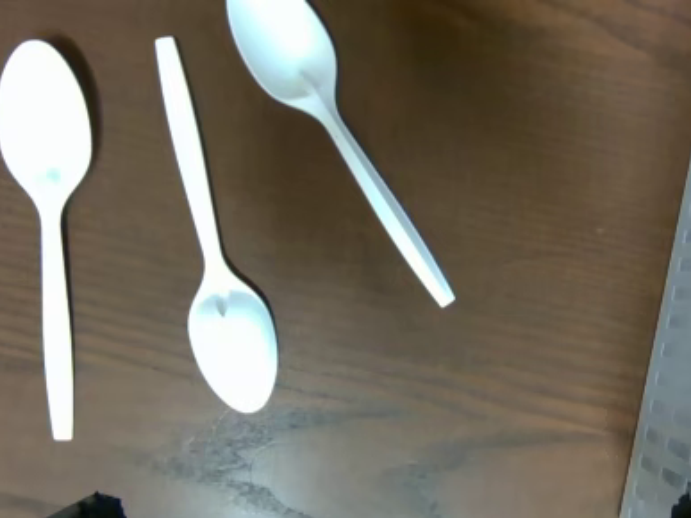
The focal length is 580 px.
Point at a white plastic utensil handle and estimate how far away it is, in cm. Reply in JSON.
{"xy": [54, 279], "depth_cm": 25.2}
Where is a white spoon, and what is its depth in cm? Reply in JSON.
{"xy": [279, 34], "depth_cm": 25.2}
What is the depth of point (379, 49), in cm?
26.2
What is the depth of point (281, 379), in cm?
26.7
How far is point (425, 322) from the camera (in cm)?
27.3
